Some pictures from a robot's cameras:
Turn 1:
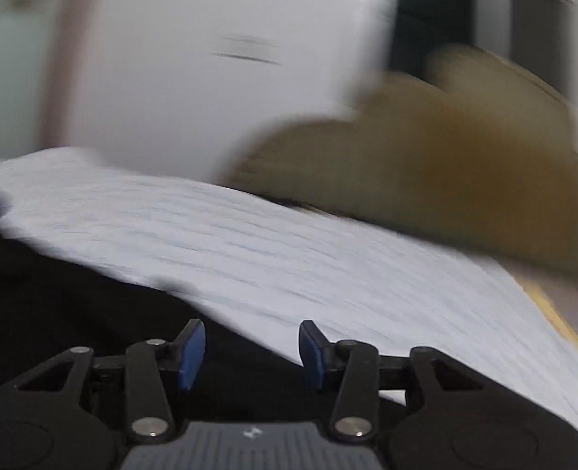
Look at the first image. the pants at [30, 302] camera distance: 22.6 cm
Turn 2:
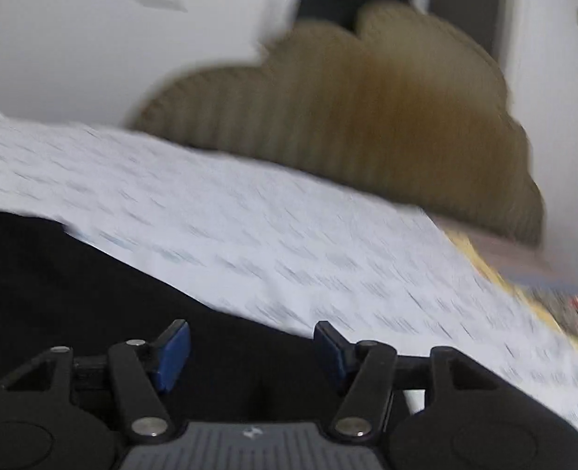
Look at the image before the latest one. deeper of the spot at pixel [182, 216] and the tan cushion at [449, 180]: the tan cushion at [449, 180]
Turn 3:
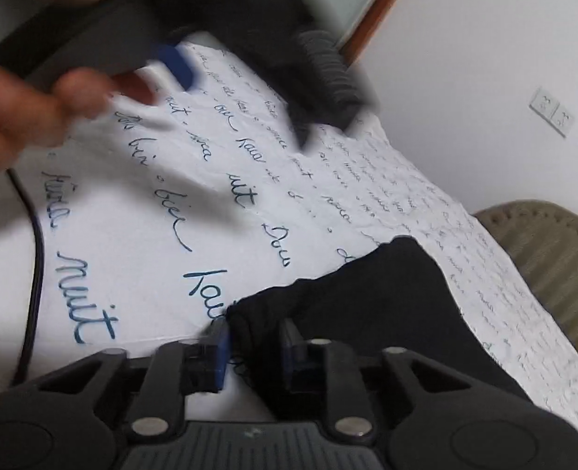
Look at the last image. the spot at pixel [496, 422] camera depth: 5.3 cm
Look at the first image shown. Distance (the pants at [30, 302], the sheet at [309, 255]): 41.4 cm
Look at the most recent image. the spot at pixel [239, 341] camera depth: 13.4 cm
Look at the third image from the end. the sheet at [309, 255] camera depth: 55.8 cm
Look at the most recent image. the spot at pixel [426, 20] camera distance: 110.1 cm
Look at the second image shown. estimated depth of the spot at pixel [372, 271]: 41.7 cm
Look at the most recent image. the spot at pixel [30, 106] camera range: 8.8 cm
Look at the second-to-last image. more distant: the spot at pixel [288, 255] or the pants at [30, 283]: the spot at pixel [288, 255]
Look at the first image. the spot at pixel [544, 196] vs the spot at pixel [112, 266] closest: the spot at pixel [112, 266]
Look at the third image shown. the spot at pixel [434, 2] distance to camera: 106.3 cm
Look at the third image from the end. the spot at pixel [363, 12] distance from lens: 107.3 cm
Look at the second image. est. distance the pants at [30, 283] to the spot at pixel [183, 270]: 13.6 cm
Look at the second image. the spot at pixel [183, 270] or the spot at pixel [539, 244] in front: the spot at pixel [183, 270]
